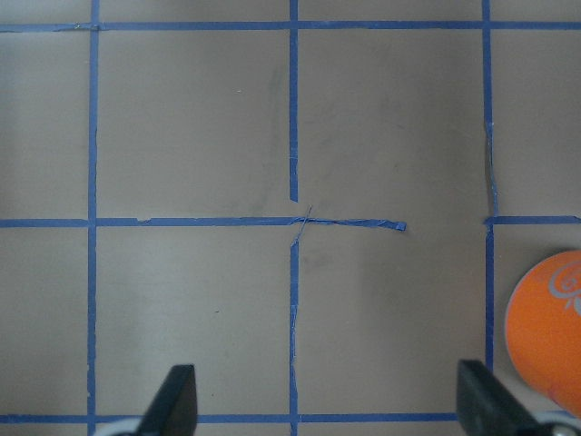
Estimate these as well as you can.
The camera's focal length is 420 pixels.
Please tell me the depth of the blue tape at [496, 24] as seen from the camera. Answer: 51.1 cm
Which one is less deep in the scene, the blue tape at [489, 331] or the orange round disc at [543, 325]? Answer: The orange round disc
